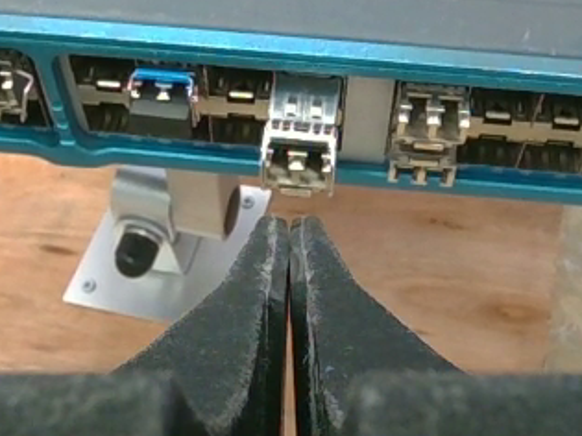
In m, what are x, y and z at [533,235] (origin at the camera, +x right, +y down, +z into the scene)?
(0.139, 0.009, 0.460)

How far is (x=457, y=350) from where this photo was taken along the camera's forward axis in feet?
1.401

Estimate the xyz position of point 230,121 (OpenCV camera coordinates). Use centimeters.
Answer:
(-1.3, -2.1, 17.4)

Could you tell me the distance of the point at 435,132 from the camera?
15.8 centimetres

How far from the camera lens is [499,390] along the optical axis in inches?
1.41

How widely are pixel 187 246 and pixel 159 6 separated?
12.30 inches

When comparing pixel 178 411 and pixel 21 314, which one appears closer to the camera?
pixel 178 411

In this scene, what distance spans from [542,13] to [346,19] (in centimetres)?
4.0

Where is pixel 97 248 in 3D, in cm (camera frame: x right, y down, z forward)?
(-11.7, 1.8, 49.0)

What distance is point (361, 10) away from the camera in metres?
0.158

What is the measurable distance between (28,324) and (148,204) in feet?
0.365

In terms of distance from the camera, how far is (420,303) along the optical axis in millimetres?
445

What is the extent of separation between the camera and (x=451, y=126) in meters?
0.161

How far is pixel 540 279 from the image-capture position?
0.444 m

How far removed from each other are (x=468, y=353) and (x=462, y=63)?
0.982 ft

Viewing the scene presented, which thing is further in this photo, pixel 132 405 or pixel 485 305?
pixel 485 305

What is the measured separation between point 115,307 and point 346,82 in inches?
13.19

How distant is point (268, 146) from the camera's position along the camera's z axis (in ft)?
0.509

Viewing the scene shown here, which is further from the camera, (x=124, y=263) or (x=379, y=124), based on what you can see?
(x=124, y=263)

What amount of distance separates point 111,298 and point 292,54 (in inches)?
13.55

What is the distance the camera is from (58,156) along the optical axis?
184 millimetres

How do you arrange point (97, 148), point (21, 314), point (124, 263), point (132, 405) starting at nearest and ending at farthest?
point (132, 405), point (97, 148), point (124, 263), point (21, 314)

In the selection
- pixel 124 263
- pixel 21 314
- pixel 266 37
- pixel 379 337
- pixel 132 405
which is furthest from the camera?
pixel 21 314
